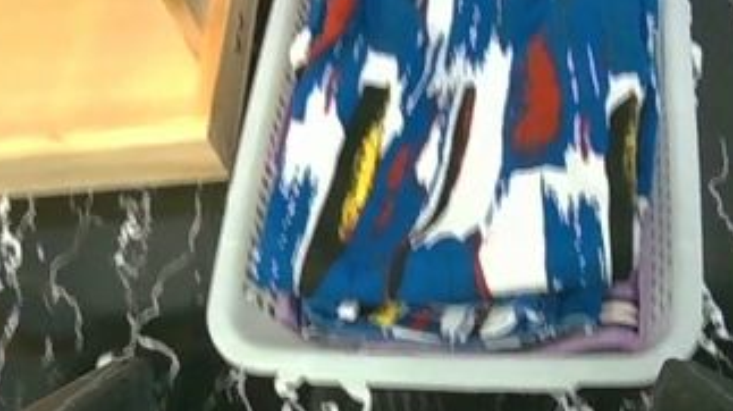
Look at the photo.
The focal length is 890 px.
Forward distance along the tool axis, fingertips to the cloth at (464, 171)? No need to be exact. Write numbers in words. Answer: thirty centimetres
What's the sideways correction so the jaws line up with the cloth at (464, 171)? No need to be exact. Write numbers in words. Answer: right: three centimetres
